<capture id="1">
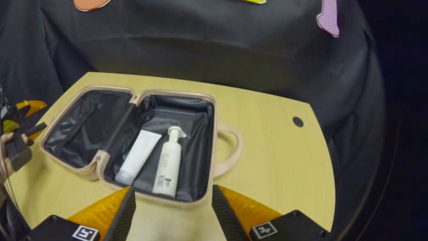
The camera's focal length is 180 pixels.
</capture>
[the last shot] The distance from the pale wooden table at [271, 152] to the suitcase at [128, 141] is 382 mm.
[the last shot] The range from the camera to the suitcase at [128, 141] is 391 mm.
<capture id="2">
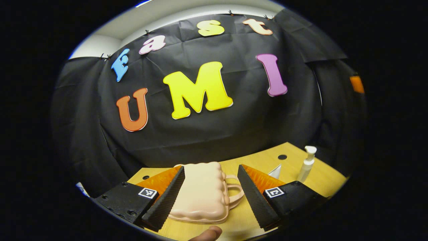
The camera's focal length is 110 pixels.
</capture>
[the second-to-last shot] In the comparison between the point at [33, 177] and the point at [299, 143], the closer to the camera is the point at [33, 177].
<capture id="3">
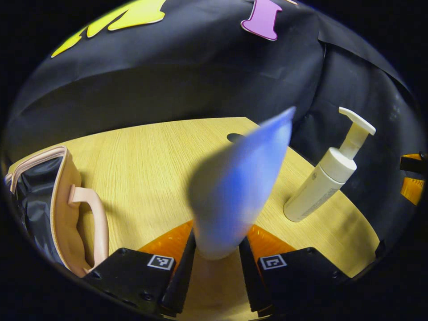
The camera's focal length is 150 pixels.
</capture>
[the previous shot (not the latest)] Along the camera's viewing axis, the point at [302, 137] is 584 mm out.
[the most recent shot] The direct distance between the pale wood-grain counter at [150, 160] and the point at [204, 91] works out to 265 mm.
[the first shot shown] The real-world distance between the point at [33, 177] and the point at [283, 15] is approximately 940 mm.
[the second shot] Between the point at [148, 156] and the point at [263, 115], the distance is 796 mm.
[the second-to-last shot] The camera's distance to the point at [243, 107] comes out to 547 mm.
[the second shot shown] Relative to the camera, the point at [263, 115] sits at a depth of 557 mm.
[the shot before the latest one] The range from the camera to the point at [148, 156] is 595 mm.
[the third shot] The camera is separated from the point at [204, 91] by 359 mm.
